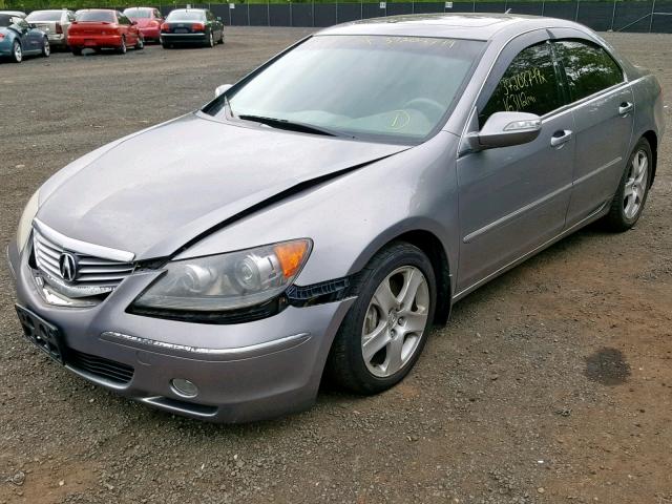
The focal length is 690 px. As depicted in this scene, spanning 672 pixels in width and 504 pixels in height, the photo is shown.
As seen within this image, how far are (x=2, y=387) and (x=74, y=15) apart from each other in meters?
24.4

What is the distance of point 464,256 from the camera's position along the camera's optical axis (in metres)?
3.47

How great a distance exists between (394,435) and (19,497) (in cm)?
145

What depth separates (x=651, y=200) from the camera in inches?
240

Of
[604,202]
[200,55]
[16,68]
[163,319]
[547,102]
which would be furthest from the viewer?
[200,55]

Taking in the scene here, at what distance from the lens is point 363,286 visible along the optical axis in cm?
284

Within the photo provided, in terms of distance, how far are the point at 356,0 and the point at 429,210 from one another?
151 ft

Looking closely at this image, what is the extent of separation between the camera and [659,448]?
9.24 ft

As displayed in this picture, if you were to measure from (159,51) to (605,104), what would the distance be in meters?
21.8

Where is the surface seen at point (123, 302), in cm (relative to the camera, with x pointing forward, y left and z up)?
(259, 79, -19)

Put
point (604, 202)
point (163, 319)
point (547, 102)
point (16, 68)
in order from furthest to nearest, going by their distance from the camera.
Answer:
point (16, 68) → point (604, 202) → point (547, 102) → point (163, 319)

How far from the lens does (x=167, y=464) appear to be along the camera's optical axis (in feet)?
8.84

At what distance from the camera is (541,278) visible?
4.49 meters

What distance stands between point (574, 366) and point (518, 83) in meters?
1.57

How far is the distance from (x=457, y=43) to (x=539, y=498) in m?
2.41

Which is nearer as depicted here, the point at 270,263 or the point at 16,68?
the point at 270,263

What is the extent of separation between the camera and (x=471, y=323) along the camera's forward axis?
387 centimetres

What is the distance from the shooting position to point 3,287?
4.23 metres

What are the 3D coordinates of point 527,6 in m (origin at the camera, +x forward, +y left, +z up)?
(36.66, -10.14, 12.97)

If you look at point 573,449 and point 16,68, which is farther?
point 16,68

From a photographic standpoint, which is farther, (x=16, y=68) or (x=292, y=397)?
(x=16, y=68)

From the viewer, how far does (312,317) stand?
2664 millimetres

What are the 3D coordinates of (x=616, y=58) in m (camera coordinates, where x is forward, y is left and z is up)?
(5.04, -2.04, 1.41)
